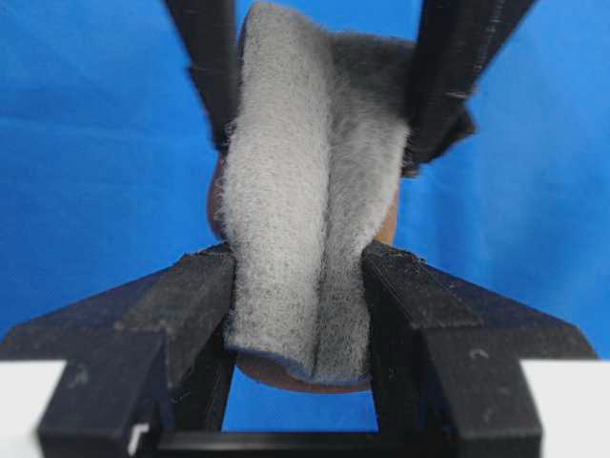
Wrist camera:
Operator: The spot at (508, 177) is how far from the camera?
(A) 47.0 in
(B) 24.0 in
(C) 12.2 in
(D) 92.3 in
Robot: (C) 12.2 in
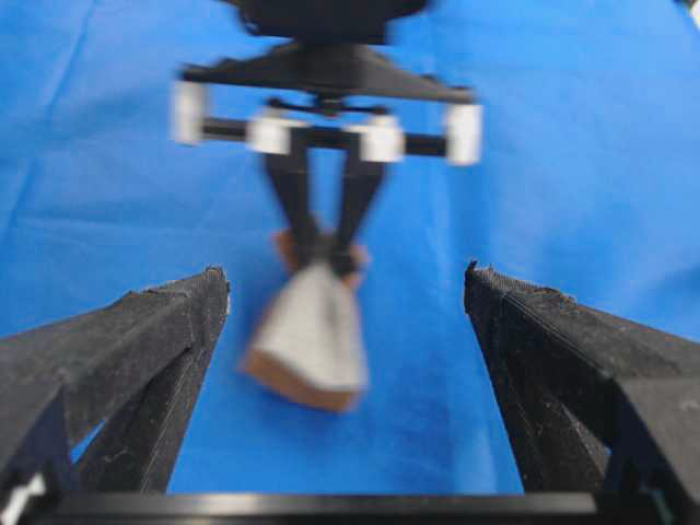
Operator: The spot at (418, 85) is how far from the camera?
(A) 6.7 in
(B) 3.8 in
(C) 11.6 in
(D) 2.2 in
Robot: (C) 11.6 in
